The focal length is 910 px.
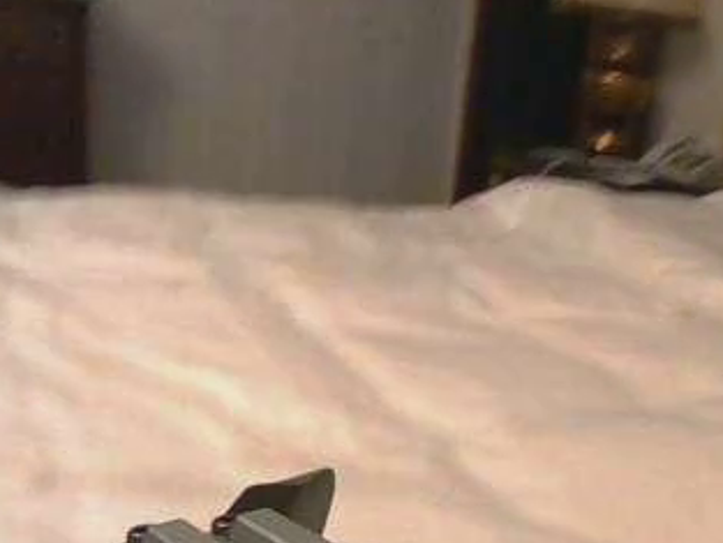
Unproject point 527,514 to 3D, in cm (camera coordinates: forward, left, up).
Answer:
(69.4, -12.9, -18.8)

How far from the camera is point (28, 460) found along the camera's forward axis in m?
0.713

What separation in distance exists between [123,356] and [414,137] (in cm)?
313.3

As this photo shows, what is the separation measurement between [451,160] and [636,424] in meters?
3.267

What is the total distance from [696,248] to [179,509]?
1021 millimetres

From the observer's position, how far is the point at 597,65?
2672mm

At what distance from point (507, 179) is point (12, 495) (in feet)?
6.908

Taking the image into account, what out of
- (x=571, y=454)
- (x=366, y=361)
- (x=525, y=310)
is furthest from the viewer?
(x=525, y=310)

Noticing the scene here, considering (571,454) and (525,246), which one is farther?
(525,246)

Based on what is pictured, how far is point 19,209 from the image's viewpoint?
4.729ft

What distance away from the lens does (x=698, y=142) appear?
2.458 m

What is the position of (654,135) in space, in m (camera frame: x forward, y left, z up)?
(2.856, -0.949, 0.444)

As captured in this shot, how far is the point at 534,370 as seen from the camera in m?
0.975

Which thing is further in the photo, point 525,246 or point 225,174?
point 225,174

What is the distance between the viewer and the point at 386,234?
155.1 cm

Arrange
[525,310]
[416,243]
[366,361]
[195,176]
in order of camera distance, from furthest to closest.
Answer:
1. [195,176]
2. [416,243]
3. [525,310]
4. [366,361]

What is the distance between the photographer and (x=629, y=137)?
270.1cm

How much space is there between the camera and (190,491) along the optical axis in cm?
67.7

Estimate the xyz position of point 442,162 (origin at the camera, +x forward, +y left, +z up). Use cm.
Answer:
(404.5, -36.5, 48.3)

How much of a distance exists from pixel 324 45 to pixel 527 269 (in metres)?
2.468

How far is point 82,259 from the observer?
123.4 centimetres

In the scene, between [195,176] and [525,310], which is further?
[195,176]

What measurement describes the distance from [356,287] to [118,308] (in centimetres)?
30.4
